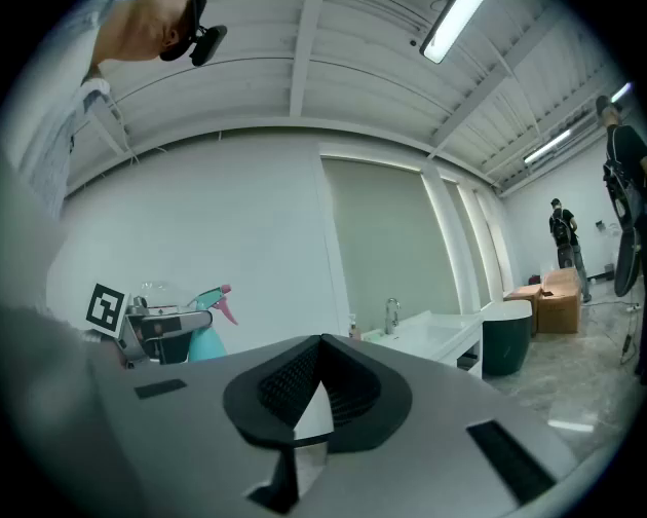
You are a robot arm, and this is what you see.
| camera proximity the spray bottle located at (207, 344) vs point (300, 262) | the spray bottle located at (207, 344) |
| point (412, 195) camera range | 1.779 metres |
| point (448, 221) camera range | 1.703 metres |
